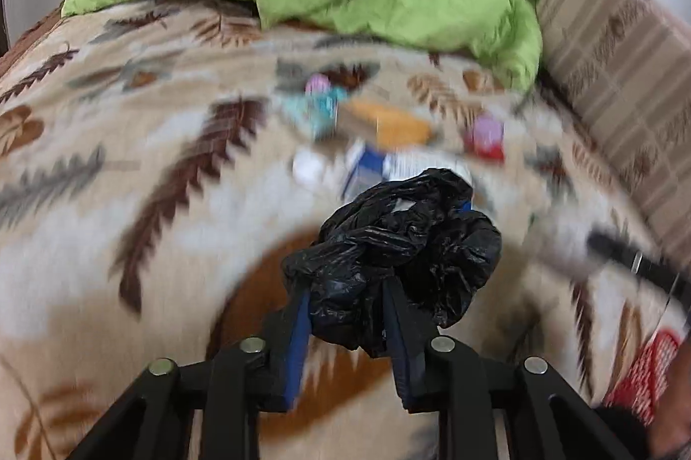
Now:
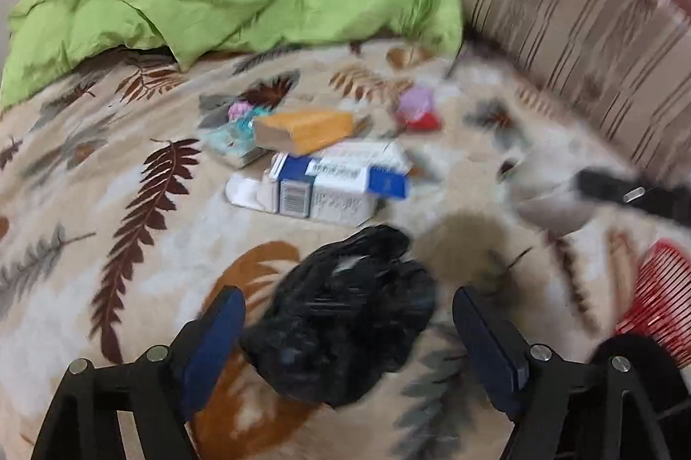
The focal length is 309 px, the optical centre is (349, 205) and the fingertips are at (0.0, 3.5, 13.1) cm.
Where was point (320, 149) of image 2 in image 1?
[396, 149]
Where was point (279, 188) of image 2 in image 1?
[350, 179]
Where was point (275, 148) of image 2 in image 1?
[352, 135]
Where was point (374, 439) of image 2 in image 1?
[385, 449]
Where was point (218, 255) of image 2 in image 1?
[272, 229]
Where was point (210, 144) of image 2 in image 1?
[284, 111]
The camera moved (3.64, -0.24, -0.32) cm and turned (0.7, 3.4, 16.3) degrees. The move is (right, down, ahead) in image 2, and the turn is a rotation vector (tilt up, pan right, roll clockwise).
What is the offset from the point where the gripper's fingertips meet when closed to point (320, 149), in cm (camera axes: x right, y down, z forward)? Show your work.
Match in image 1: (396, 149)
Lens distortion: small
Corrected for the turn = (396, 149) rotated by (-0.7, -3.4, -16.3) degrees = (361, 145)
Disparity in x = 361 - 320 = 41 px
Pixels from centre = 361 - 349 = 12 px
Depth = (focal length × move right - pixels from centre × move ahead) / disparity = (309 × 3.64 - 12 × (-0.32)) / 41 = (1124.76 - (-3.84)) / 41 = 1128.6 / 41 = 27.5 cm
Right of the camera ≈ -2.6 cm
Down from the camera ≈ -5.1 cm
From the fingertips = (right, down, depth) - fingertips = (-2.6, -5.1, 27.5) - (0.0, 3.5, 13.1) = (-2.6, -8.6, 14.4) cm
Between the fingers? no
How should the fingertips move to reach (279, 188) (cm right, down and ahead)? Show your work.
Match in image 1: (350, 179)
Lens distortion: small
Corrected for the turn = (350, 179) rotated by (-0.7, -3.4, -16.3) degrees = (325, 186)
Disparity in x = 325 - 279 = 46 px
Pixels from centre = 325 - 349 = -24 px
Depth = (focal length × move right - pixels from centre × move ahead) / disparity = (309 × 3.64 - (-24) × (-0.32)) / 46 = (1124.76 - 7.68) / 46 = 1117.08 / 46 = 24.3 cm
Right of the camera = (x - centre x) × depth / focal length = (279 - 349) × 24.3 / 309 = -5.5 cm
Down from the camera = (y - centre y) × depth / focal length = (188 - 205) × 24.3 / 309 = -1.3 cm
From the fingertips = (right, down, depth) - fingertips = (-5.5, -1.3, 24.3) - (0.0, 3.5, 13.1) = (-5.5, -4.8, 11.2) cm
Between the fingers? no
